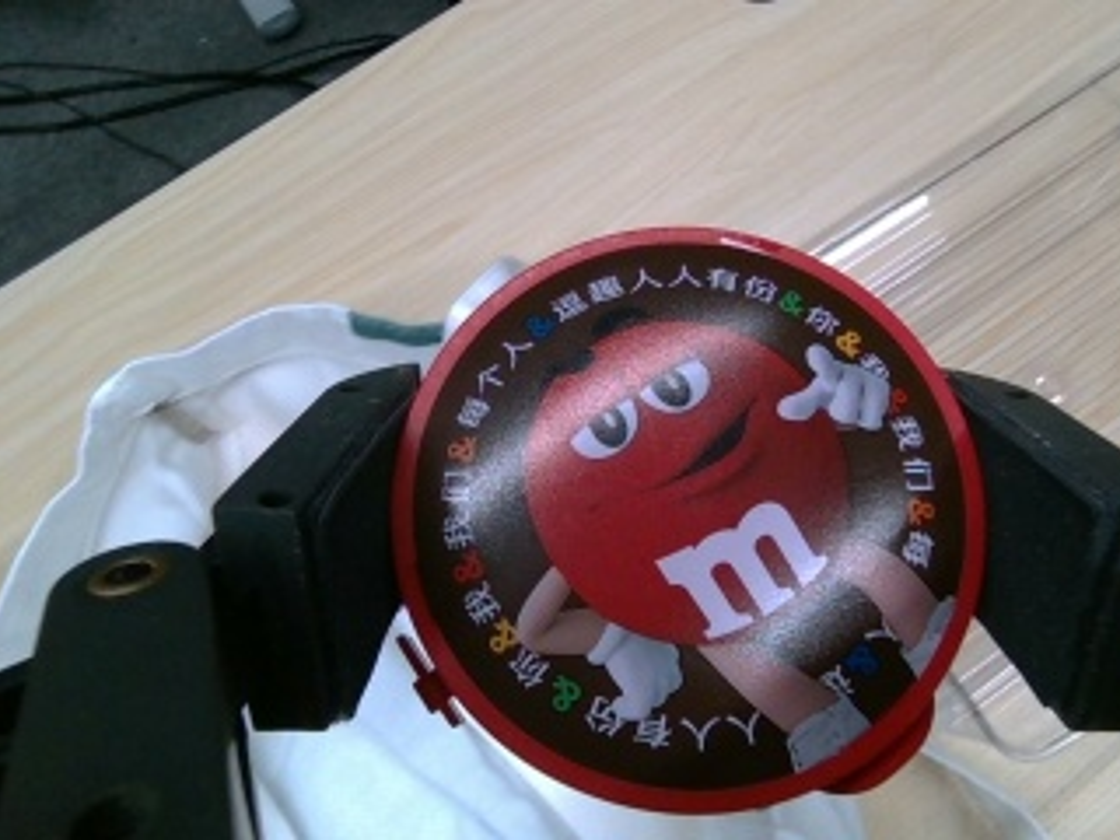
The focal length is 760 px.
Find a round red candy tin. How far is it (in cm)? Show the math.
Position in the image: (691, 488)
Edges: (397, 519), (981, 519)
Span in pixels = 981 - 397 = 584 px
Real span ≈ 5.7 cm
Distance from the camera = focal length * real span / span in pixels = 760 * 5.7 / 584 = 7.4 cm
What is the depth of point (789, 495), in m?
0.07
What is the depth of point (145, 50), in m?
1.25
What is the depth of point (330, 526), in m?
0.07
